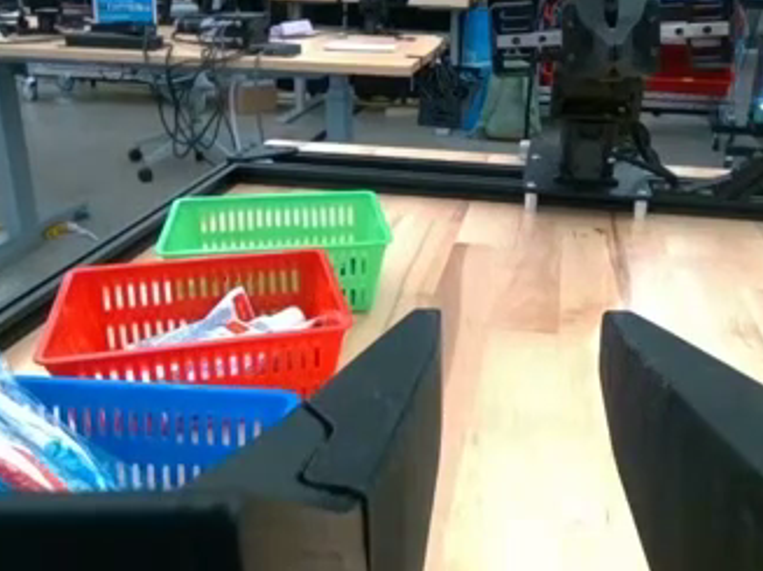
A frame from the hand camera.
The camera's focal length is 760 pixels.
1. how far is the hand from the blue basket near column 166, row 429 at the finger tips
11.0 inches
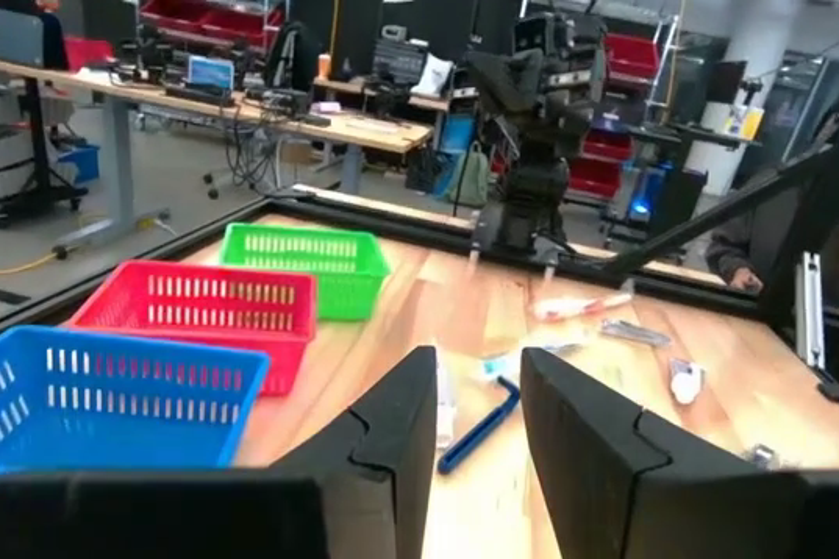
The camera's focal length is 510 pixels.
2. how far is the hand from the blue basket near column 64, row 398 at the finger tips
12.6 inches
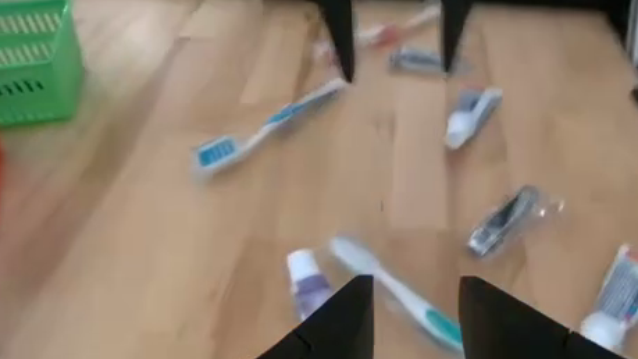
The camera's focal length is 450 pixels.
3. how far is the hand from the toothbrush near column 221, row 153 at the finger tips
10.4 inches
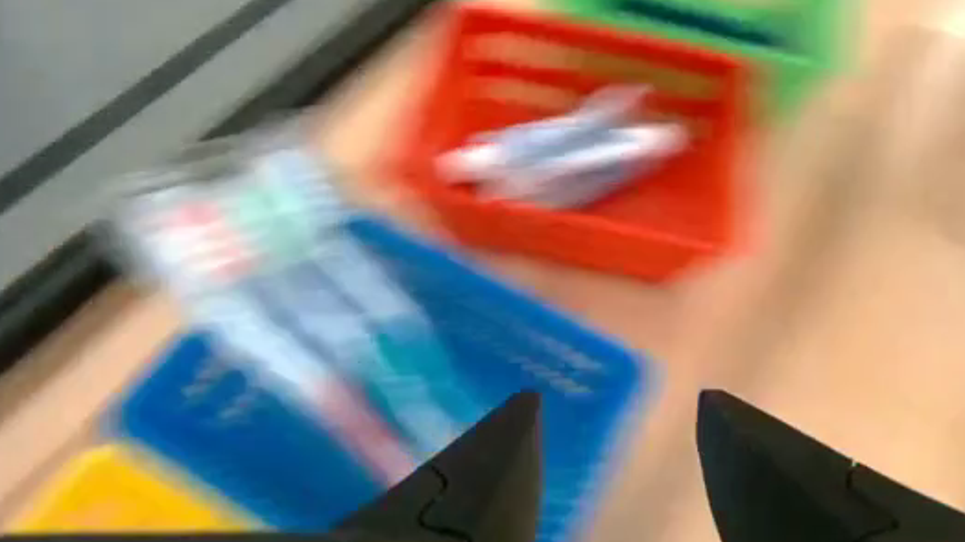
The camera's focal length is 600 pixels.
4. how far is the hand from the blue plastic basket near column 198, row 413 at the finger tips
7.3 inches
